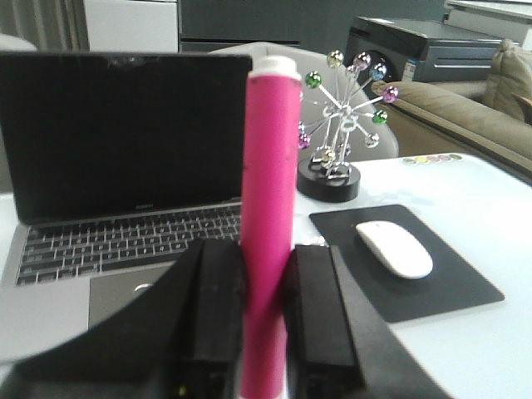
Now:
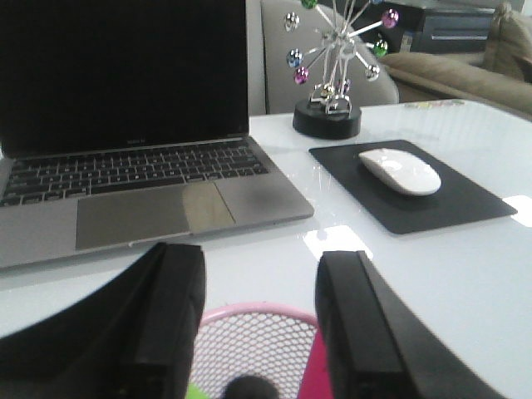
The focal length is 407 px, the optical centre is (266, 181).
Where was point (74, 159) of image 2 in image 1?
[86, 227]
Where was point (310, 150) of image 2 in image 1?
[310, 216]
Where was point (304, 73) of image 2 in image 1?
[306, 139]
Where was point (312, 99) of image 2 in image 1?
[314, 159]
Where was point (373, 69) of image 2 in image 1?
[372, 137]
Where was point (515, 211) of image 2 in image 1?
[502, 297]
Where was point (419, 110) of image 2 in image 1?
[417, 165]
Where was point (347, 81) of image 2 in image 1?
[347, 146]
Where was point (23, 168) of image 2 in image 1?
[38, 238]
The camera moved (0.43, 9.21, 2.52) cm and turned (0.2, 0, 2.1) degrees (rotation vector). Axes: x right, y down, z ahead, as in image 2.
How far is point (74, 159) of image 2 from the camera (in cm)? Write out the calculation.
Match in image 1: (86, 227)
Lens distortion: small
With the camera's turn undone = (86, 227) rotated by (-0.2, 0, -2.1) degrees = (88, 235)
Shift in y = 235 − 159 = 76 px
Pixels from centre = 235 − 181 = 54 px
Depth = (focal length × move down − pixels from centre × move ahead) ÷ shift = (407 × 9.21 − 54 × 2.52) ÷ 76 = (3748.47 − 136.08) ÷ 76 = 3612.39 ÷ 76 = 47.5 cm
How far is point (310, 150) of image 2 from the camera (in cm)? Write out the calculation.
Match in image 1: (310, 216)
Lens distortion: small
With the camera's turn undone = (310, 216) rotated by (-0.2, 0, -2.1) degrees = (311, 216)
Shift in y = 216 − 150 = 66 px
Pixels from centre = 216 − 181 = 35 px
Depth = (focal length × move down − pixels from centre × move ahead) ÷ shift = (407 × 9.21 − 35 × 2.52) ÷ 66 = (3748.47 − 88.2) ÷ 66 = 3660.27 ÷ 66 = 55.5 cm
